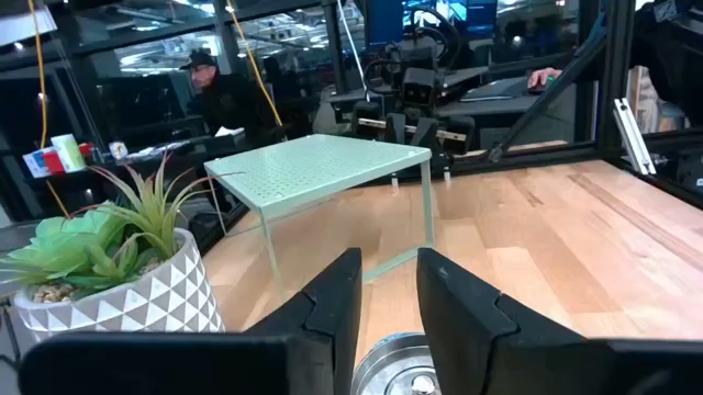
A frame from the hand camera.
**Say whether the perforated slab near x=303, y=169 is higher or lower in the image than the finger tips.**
The perforated slab near x=303, y=169 is higher in the image.

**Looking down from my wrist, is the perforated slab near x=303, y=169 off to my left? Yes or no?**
yes

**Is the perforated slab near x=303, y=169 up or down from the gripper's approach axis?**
Go down.

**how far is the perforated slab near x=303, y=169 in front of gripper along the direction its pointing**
33.8 cm more.

